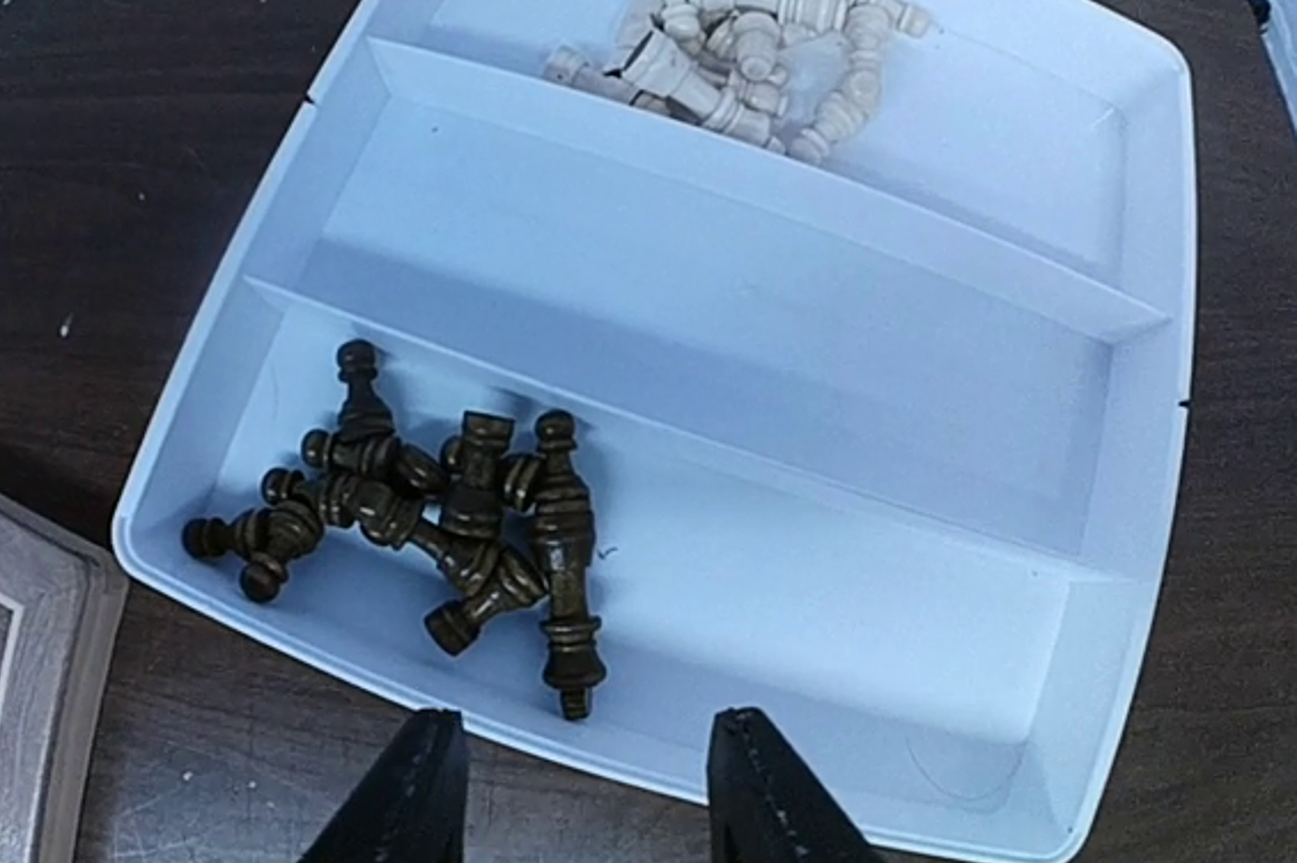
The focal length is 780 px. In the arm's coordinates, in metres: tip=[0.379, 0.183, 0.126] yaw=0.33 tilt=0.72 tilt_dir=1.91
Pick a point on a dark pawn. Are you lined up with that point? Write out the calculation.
Dark pawn: at (513, 586)
Spot straight below the gripper: (591, 665)
Gap right in the image ≈ -0.019 m
Gap up in the image ≈ 0.021 m
Image right, in the arm's axes = (cos(yaw), sin(yaw)) = (cos(0.33), sin(0.33)) = (0.946, 0.324)
Image up, in the arm's axes = (-sin(yaw), cos(yaw)) = (-0.324, 0.946)
Move = gap right · image right + gap up · image up = -0.019 · (0.946, 0.324) + 0.021 · (-0.324, 0.946) = (-0.025, 0.014) m
Target = tip + move = (0.379, 0.183) + (-0.025, 0.014) = (0.354, 0.197) m
Distance to move = √((-0.025)² + 0.014²) = 0.029 m
Lined up (within 0.02 m)? 0.029 ≥ 0.02, so no
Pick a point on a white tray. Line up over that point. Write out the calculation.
White tray: at (875, 386)
Spot straight below the gripper: (591, 665)
Gap right in the image ≈ 0.086 m
Gap up in the image ≈ 0.074 m
Image right, in the arm's axes = (cos(yaw), sin(yaw)) = (cos(0.33), sin(0.33)) = (0.946, 0.324)
Image up, in the arm's axes = (-sin(yaw), cos(yaw)) = (-0.324, 0.946)
Move = gap right · image right + gap up · image up = 0.086 · (0.946, 0.324) + 0.074 · (-0.324, 0.946) = (0.057, 0.098) m
Target = tip + move = (0.379, 0.183) + (0.057, 0.098) = (0.436, 0.281) m
Distance to move = √(0.057² + 0.098²) = 0.113 m
Lined up already (within 0.02 m)? 0.113 ≥ 0.02, so no
